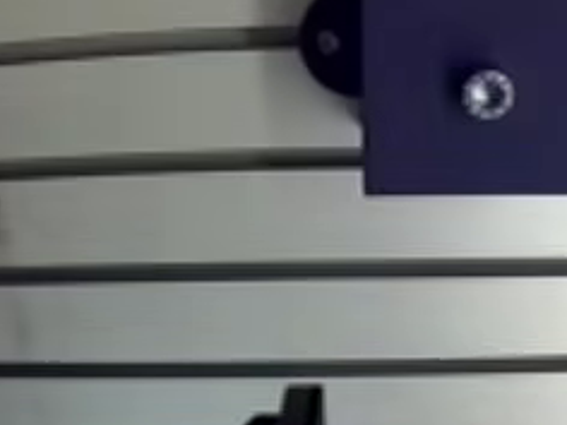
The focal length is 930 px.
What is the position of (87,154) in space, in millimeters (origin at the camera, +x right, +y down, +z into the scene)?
(-82, -25, 380)

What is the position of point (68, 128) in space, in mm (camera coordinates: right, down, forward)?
(-88, -35, 369)

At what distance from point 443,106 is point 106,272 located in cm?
18.4

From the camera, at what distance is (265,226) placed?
1.251ft

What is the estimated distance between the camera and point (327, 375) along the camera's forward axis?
412 millimetres

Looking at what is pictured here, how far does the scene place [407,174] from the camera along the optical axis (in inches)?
11.50

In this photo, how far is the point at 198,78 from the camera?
1.174 feet

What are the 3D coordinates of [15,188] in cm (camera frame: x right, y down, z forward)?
(-11.4, -1.1, 38.2)

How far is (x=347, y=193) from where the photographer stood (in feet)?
1.224

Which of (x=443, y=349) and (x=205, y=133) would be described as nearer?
(x=205, y=133)

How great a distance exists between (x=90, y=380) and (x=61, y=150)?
4.49 inches

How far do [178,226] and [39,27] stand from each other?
0.101 metres

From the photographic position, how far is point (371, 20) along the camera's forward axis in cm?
27.2

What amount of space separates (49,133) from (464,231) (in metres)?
0.176

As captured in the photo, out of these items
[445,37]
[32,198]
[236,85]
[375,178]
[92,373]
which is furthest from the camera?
[92,373]

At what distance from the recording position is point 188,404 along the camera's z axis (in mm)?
422

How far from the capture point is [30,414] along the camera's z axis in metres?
0.432

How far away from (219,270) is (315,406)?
24.5 centimetres

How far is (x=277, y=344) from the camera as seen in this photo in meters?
0.405

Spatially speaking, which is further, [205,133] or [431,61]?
[205,133]

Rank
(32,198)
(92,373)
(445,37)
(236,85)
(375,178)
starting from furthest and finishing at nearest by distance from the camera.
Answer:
(92,373), (32,198), (236,85), (375,178), (445,37)

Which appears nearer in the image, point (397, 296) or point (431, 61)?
point (431, 61)

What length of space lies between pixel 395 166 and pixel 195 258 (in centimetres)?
12.6
